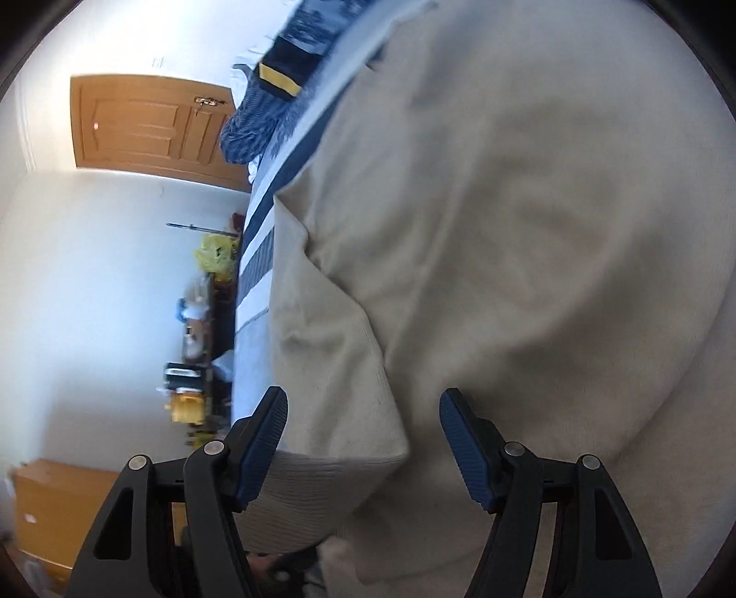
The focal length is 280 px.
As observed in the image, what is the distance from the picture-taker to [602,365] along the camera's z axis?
73 millimetres

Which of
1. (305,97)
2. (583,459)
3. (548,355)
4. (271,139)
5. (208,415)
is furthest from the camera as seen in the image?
(208,415)

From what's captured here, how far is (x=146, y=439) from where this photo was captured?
1.33 m

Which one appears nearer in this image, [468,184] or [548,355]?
[548,355]

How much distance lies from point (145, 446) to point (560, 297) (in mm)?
2138

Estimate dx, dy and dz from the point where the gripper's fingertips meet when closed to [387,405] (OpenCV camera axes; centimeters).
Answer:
(1.3, 1.5, 2.6)

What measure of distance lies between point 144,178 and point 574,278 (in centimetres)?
266.9

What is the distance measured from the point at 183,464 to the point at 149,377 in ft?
6.47

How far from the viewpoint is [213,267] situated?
142.9 centimetres

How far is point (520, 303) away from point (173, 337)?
2013 mm

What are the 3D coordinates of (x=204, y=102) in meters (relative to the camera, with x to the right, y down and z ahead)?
(-1.023, -1.388, 1.226)

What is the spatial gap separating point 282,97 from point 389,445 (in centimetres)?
86.8

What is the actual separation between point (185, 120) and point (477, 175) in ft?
7.08

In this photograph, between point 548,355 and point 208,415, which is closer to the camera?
point 548,355

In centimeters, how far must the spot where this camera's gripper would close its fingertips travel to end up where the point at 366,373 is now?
4.5

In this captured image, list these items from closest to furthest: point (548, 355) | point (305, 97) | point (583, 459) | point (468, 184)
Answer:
point (583, 459), point (548, 355), point (468, 184), point (305, 97)

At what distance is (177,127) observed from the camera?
133.5 centimetres

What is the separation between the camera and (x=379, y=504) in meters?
0.15

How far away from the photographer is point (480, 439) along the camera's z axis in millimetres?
79

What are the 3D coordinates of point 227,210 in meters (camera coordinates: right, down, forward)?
(-1.109, -0.865, 2.025)

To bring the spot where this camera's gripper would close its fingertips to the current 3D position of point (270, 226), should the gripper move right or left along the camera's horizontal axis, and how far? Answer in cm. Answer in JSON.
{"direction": "left", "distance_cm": 18.9}

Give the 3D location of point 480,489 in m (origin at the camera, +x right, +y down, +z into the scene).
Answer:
(0.035, 0.051, 0.066)

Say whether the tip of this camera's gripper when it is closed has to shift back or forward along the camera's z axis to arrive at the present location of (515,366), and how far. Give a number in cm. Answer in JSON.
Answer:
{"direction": "back", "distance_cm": 2.5}

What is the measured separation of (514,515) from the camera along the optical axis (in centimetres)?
4.7

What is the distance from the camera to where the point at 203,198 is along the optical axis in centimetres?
190.7

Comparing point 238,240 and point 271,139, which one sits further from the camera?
point 238,240

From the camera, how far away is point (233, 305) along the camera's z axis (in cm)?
148.6
